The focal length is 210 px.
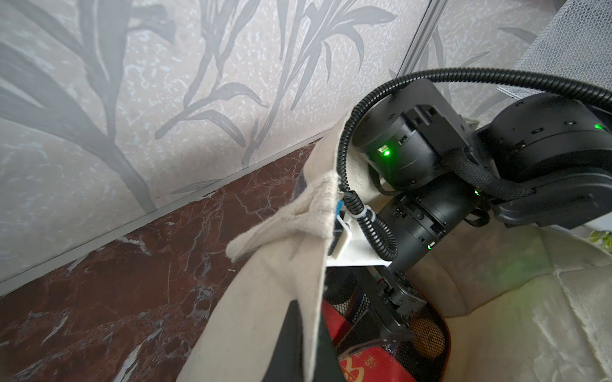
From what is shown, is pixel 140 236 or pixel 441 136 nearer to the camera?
pixel 441 136

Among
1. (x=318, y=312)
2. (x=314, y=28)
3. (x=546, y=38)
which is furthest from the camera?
(x=546, y=38)

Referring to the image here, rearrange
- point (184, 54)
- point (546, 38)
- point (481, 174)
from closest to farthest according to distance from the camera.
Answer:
point (481, 174)
point (184, 54)
point (546, 38)

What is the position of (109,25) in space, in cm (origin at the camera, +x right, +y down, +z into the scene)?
(-21.1, -16.6, 23.1)

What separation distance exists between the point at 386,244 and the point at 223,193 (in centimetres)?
36.1

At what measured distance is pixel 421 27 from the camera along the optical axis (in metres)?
0.640

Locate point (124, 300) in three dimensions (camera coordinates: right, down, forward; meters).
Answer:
(-0.259, 0.149, 0.306)

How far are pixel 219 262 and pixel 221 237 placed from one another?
4.2 centimetres

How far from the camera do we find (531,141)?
0.471 feet

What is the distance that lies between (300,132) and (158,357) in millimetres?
493

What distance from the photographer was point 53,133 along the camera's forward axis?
0.832ft

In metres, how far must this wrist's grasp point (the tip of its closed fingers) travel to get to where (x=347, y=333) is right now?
0.129

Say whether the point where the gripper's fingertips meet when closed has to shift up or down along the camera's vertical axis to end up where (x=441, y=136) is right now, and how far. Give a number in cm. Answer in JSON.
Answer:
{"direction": "up", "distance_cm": 8.5}

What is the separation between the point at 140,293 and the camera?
314 mm

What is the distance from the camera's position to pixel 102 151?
299mm

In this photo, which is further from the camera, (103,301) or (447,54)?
(447,54)

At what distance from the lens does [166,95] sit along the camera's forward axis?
31.0cm

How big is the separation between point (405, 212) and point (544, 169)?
0.292ft

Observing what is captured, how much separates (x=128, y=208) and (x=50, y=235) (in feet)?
0.316

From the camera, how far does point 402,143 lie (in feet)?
0.506

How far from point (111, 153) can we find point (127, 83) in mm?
101

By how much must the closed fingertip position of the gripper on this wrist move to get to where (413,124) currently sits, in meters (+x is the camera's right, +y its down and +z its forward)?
(0.077, -0.094, 0.055)

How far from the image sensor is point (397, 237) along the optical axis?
18.8cm

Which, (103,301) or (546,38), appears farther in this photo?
(546,38)

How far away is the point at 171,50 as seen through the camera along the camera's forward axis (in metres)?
0.282

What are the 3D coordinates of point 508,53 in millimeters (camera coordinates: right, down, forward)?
(521, -326, 548)

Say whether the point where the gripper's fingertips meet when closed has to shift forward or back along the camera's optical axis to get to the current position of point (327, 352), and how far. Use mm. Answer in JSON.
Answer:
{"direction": "back", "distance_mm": 31}
